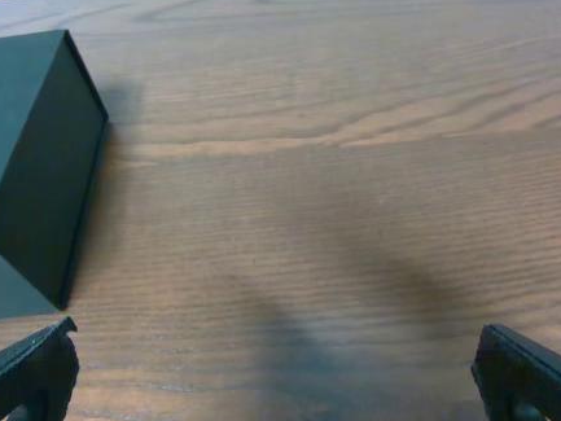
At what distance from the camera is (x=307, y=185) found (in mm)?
292

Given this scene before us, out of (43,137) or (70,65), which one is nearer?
(43,137)

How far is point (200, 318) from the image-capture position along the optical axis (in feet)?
0.77

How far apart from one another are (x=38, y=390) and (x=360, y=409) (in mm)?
157

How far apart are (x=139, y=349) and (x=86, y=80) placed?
210 mm

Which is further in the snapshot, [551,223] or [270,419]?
[551,223]

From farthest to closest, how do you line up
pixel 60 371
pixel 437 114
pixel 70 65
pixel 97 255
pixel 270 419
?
1. pixel 437 114
2. pixel 70 65
3. pixel 97 255
4. pixel 270 419
5. pixel 60 371

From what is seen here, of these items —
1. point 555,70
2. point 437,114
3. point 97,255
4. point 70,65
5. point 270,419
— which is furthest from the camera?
point 555,70

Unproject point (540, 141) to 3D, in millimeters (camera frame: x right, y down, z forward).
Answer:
(187, -49, 303)

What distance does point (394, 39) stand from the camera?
404 millimetres

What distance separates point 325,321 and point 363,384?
0.120 ft

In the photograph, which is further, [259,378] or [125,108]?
[125,108]

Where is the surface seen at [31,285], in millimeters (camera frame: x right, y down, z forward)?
(-131, 40, 217)

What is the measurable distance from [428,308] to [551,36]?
12.49 inches

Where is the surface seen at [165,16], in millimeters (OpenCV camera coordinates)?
(-131, -221, 472)

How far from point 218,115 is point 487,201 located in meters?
0.21

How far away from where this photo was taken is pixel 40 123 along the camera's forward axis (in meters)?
0.24

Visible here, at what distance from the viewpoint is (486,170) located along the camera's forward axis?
289 mm

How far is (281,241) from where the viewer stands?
0.865ft

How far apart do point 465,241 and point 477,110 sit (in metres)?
0.13

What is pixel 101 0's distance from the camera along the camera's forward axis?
1.680 feet

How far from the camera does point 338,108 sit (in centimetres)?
34.4

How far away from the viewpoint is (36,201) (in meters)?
0.23
